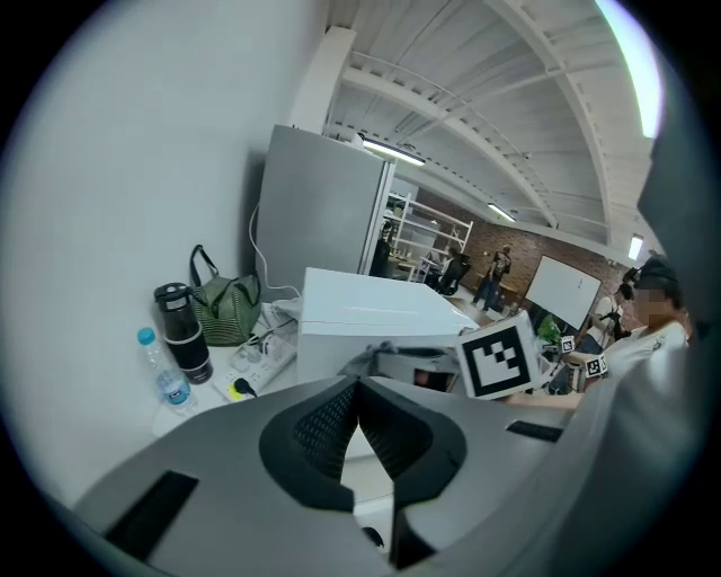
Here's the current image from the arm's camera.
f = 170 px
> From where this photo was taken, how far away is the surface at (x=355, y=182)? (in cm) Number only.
69.8
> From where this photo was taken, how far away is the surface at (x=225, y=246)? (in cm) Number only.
54.7
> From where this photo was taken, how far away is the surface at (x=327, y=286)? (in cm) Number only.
40.0
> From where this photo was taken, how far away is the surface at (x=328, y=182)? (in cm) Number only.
65.7
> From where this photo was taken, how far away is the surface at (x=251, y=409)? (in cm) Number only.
5.3
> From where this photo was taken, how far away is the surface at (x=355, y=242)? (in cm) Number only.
80.5
